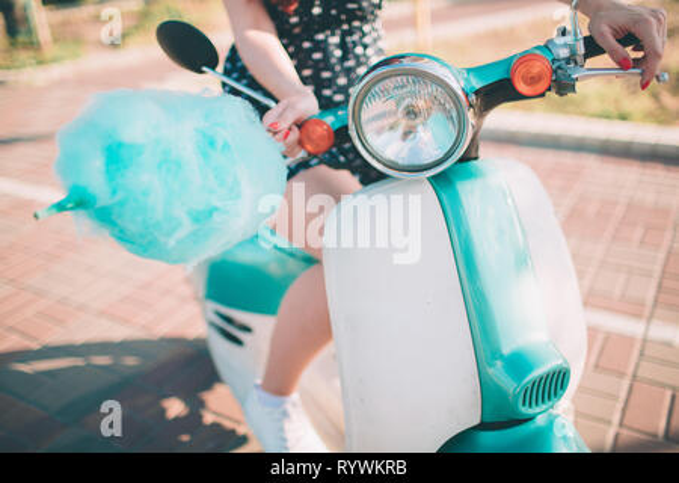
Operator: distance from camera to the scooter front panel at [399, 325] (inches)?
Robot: Approx. 40.8 inches.
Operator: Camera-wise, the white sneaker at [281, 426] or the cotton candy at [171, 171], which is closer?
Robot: The cotton candy.
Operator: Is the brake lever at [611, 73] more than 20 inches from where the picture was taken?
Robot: Yes.
